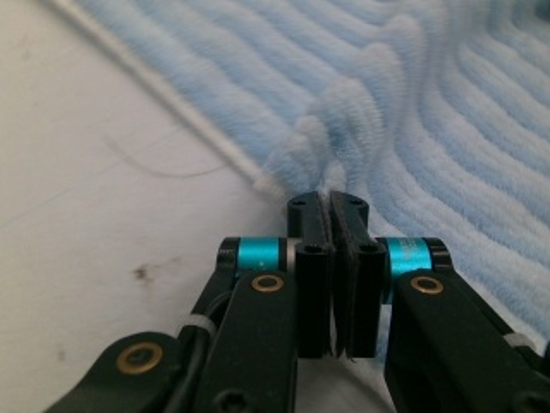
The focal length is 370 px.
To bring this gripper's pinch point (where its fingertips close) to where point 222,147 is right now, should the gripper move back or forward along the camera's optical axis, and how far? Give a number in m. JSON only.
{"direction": "forward", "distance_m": 0.022}

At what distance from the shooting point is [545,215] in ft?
0.417

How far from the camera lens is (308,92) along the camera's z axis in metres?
0.153

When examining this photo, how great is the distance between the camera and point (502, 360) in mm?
52

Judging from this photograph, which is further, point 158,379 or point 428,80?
point 428,80

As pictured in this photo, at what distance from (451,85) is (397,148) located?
0.181 ft

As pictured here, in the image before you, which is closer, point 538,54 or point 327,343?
point 327,343

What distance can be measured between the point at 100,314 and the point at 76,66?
105mm

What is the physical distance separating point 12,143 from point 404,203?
133mm

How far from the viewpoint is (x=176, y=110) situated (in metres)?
0.143

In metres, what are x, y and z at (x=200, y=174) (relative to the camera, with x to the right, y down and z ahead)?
(-0.025, -0.011, 0.128)

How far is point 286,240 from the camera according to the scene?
3.39 inches

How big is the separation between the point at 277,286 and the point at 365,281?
1.9 cm

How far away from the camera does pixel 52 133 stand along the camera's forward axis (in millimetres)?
134

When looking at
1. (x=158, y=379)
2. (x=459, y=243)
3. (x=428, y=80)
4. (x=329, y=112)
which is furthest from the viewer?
(x=428, y=80)

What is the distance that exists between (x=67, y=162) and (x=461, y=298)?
0.124 metres

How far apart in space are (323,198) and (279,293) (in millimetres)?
46

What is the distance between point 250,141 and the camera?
5.39 inches

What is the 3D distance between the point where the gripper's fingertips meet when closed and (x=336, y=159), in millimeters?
25

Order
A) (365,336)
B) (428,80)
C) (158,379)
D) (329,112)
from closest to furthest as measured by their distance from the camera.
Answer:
(158,379), (365,336), (329,112), (428,80)

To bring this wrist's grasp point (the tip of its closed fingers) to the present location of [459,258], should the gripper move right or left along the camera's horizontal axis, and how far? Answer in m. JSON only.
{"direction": "right", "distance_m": 0.039}

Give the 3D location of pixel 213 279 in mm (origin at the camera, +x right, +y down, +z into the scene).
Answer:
(-13, 15, 79)

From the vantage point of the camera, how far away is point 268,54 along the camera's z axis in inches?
6.47

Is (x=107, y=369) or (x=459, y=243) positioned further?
(x=459, y=243)

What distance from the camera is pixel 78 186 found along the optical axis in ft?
0.402

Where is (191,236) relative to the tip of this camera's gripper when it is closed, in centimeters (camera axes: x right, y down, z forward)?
(-3.9, 0.2, 0.2)

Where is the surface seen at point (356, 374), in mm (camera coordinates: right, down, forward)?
(19, 38, 84)
